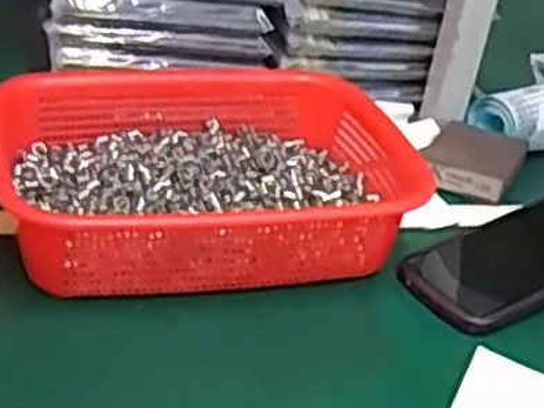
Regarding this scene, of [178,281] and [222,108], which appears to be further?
[222,108]

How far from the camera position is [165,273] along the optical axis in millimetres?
559

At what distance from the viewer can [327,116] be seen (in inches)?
28.50

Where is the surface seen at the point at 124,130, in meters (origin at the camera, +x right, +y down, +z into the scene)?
(-0.116, -0.058, 0.694)

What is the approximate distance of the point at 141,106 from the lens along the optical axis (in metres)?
0.703

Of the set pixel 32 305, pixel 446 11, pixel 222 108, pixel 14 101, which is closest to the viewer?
pixel 32 305

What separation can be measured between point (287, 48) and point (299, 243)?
0.268 metres

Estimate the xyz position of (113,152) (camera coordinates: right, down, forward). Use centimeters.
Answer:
(-11.7, -3.8, 65.2)

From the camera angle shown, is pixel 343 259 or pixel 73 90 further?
pixel 73 90

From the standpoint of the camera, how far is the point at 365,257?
60.2cm

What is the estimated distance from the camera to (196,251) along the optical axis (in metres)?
0.553

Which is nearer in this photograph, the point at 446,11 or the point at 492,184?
the point at 492,184

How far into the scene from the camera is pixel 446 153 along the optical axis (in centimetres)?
76.5

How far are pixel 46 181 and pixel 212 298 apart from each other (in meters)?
0.137

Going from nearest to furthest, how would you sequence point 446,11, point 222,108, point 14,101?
point 14,101
point 222,108
point 446,11

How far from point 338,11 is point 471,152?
16.6cm

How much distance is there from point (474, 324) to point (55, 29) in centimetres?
40.9

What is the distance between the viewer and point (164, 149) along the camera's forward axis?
2.113ft

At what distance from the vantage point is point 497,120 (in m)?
0.837

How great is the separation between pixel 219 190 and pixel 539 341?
230 mm

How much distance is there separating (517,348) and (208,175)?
0.231 m

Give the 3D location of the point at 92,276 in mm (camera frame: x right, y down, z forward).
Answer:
(-110, 44, 545)

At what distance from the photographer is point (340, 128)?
72.5 cm
